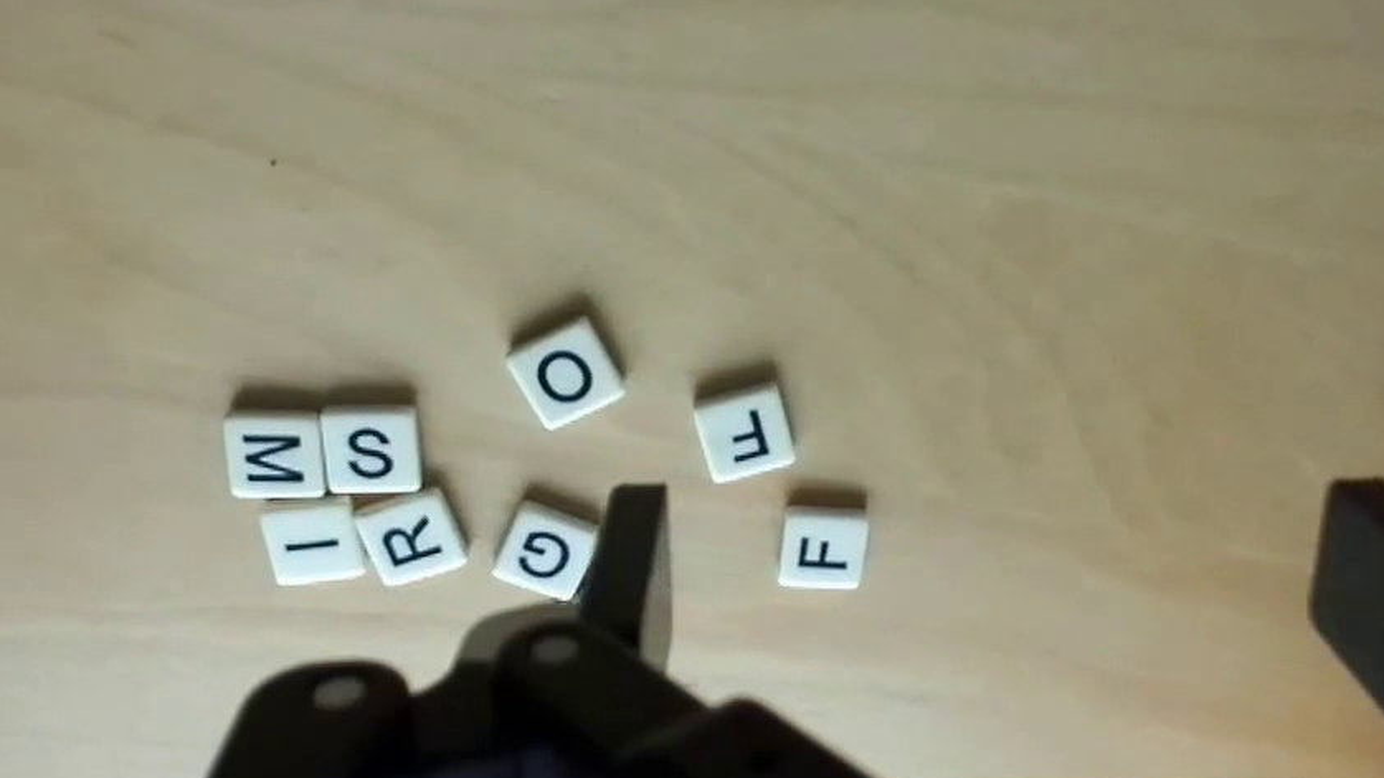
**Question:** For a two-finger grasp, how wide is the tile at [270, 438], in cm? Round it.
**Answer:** ~2 cm

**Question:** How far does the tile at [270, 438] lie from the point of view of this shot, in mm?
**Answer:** ~247 mm

